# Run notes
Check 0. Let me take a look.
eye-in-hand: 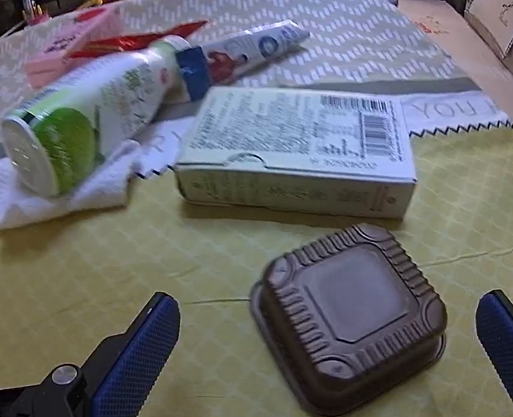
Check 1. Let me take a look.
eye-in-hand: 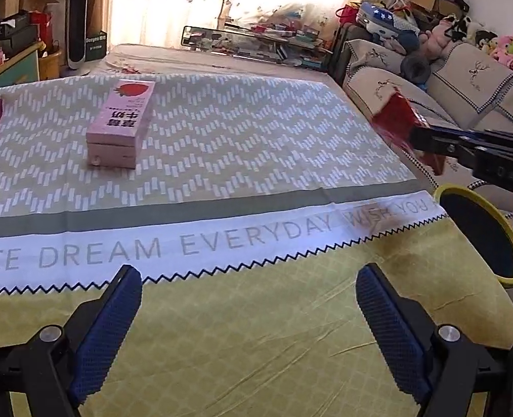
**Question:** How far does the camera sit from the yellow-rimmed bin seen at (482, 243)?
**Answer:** About 20.0 inches

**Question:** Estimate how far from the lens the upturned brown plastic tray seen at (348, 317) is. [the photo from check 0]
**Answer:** About 4.5 inches

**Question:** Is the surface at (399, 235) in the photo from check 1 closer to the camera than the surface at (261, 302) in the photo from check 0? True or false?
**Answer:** False

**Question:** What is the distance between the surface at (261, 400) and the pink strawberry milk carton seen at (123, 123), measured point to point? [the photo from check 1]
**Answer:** About 10.0 inches

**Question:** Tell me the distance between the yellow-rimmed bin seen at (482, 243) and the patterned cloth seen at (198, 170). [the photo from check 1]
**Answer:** About 22.3 inches

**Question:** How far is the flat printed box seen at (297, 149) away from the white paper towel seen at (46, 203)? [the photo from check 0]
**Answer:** About 5.4 inches

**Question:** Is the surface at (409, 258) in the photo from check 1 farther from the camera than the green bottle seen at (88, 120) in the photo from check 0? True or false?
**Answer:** True

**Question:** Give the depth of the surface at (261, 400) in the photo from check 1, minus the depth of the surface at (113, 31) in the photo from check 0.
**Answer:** -6.4 inches

